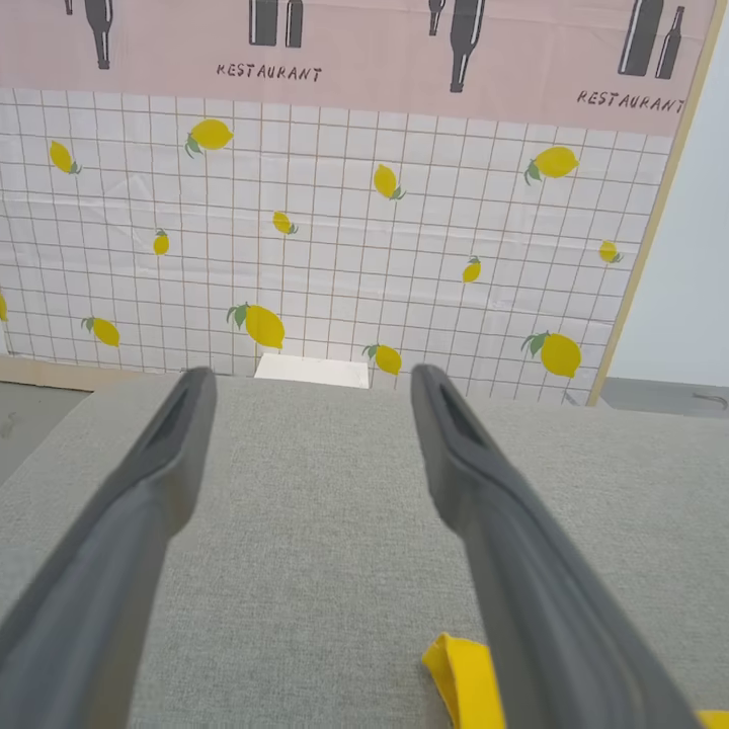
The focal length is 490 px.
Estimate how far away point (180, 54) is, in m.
0.791
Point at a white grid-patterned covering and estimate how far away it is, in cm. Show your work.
Position in the image: (355, 279)
Opposite edges: (296, 354), (315, 107)
Size in pixels = √((315 - 296)² + (354 - 107)²) = 248 px
True size ≈ 45.2 cm
Distance from the camera = focal length · true size / size in pixels = 490 · 45.2 / 248 = 89.3 cm
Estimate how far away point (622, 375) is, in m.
1.097
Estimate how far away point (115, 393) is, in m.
0.486
